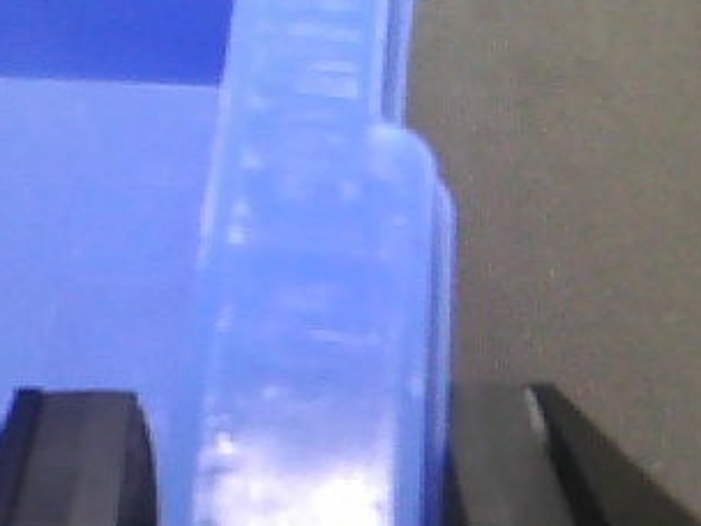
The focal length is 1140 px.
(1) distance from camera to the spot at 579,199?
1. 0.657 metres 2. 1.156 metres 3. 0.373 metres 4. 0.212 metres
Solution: 1. 0.657 metres
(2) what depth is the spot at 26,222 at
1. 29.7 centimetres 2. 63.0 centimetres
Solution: 1. 29.7 centimetres
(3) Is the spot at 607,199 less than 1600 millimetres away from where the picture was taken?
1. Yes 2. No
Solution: 1. Yes
